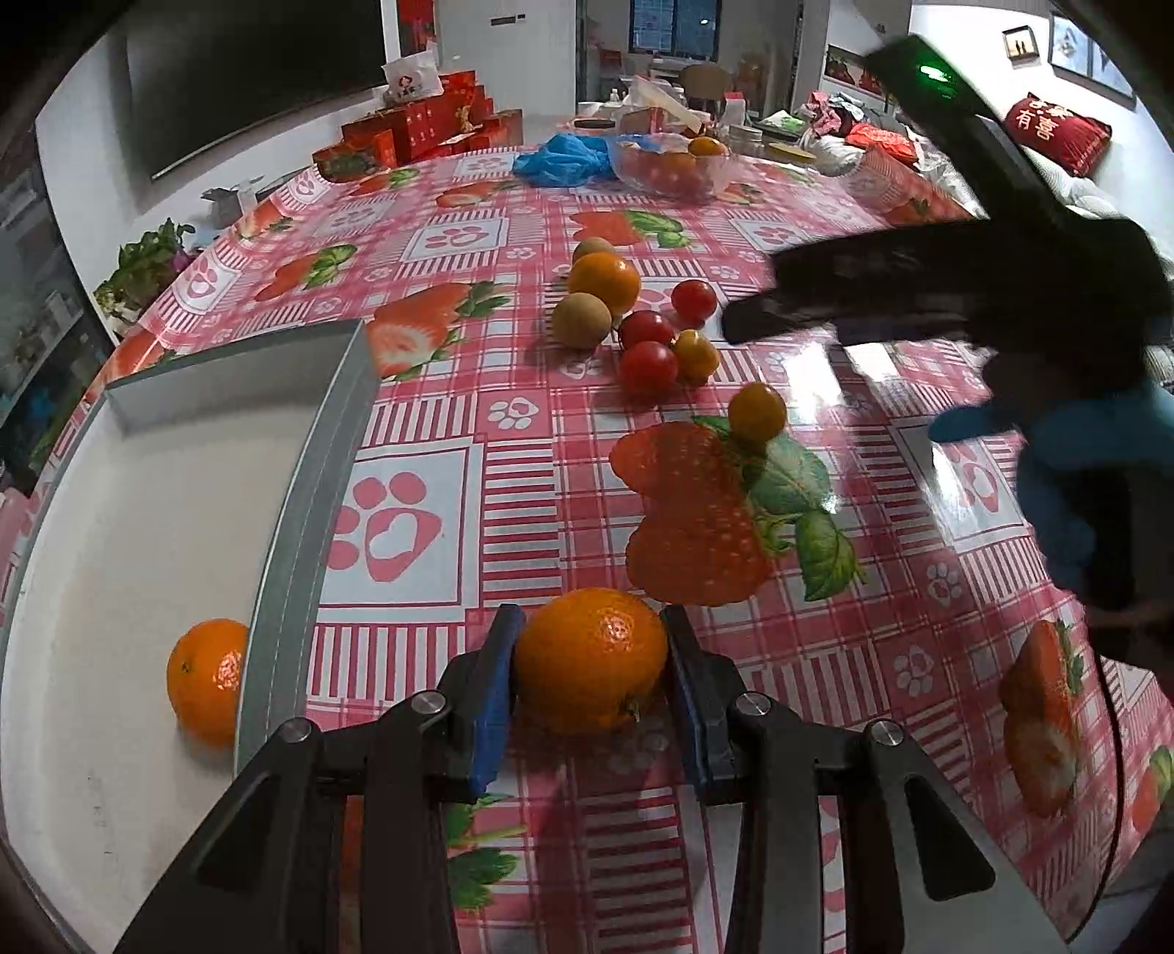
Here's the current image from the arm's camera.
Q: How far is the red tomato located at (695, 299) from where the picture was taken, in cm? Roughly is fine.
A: The camera sees the red tomato located at (695, 299) at a depth of 21 centimetres.
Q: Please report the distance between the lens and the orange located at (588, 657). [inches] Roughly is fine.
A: Seen from the camera, the orange located at (588, 657) lies at a depth of 4 inches.
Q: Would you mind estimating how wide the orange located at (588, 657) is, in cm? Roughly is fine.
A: The width across the orange located at (588, 657) works out to 4 centimetres.
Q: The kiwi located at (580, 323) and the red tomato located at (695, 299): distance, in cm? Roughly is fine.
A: The kiwi located at (580, 323) and the red tomato located at (695, 299) are 6 centimetres apart.
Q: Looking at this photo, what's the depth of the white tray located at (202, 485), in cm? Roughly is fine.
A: The distance from the camera to the white tray located at (202, 485) is 15 centimetres.
